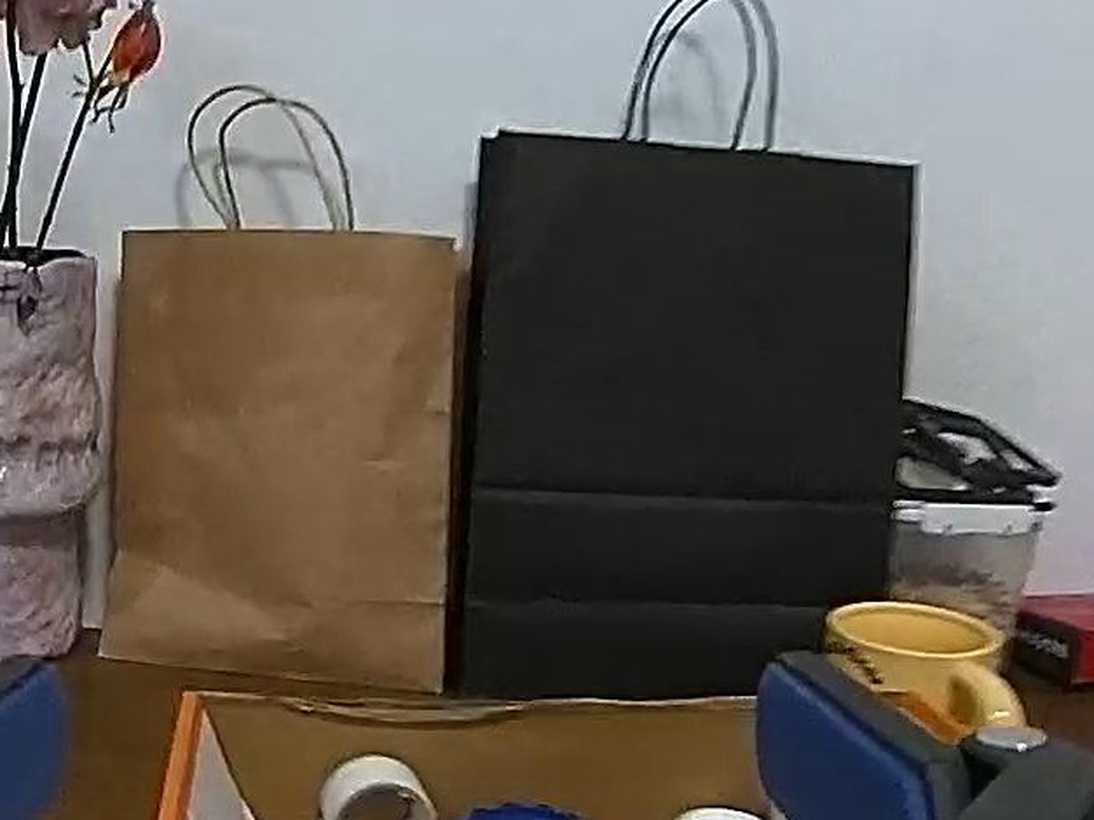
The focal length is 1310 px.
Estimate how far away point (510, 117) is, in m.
0.819
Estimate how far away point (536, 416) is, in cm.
72.7
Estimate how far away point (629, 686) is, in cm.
73.3
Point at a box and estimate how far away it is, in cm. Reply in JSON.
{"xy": [252, 759], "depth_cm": 53.7}
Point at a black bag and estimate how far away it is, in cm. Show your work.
Location: (688, 327)
Edge pixels: (468, 335), (906, 356)
Size in pixels = √((906 - 468)² + (356 - 335)²) = 439 px
Real size ≈ 25.6 cm
Depth = focal length · real size / size in pixels = 1310 · 25.6 / 439 = 76.4 cm
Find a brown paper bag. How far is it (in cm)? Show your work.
Location: (281, 365)
Edge pixels: (113, 380), (453, 394)
Size in pixels = √((453 - 113)² + (394 - 380)²) = 340 px
Real size ≈ 20.9 cm
Depth = focal length · real size / size in pixels = 1310 · 20.9 / 340 = 80.5 cm
